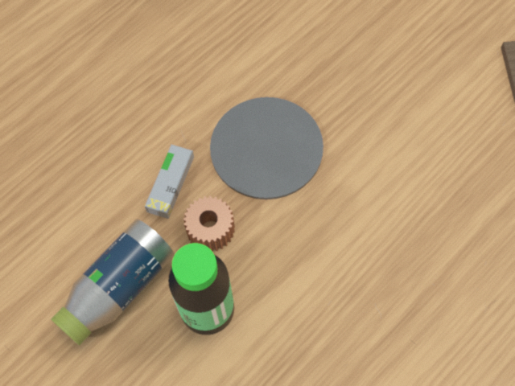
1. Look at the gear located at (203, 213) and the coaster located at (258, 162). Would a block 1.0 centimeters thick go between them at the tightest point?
Yes
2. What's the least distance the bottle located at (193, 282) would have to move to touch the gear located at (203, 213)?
2.6 centimeters
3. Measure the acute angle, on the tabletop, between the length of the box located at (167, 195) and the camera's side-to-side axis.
71 deg
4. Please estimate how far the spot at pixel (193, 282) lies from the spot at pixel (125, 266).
9.6 centimeters
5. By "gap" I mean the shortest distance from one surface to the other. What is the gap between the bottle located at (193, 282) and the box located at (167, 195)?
6.3 centimeters
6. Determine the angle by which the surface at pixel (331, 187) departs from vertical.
90 deg
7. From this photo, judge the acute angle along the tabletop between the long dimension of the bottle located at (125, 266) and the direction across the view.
50 deg
